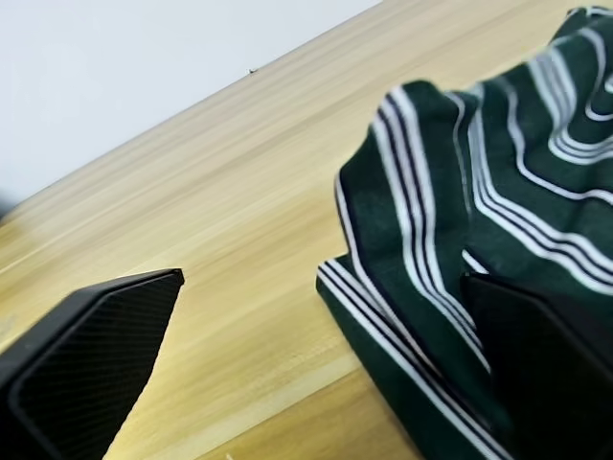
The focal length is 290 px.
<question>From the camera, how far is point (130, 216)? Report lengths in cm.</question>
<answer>33 centimetres</answer>
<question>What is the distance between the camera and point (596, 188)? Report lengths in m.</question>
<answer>0.12 metres</answer>
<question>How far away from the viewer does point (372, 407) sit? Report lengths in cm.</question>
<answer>10 centimetres</answer>
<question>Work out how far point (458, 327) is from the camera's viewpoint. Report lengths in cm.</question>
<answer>10 centimetres</answer>
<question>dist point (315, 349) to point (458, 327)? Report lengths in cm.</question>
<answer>6 centimetres</answer>
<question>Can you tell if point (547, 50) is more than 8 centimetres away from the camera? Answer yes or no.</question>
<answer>yes</answer>
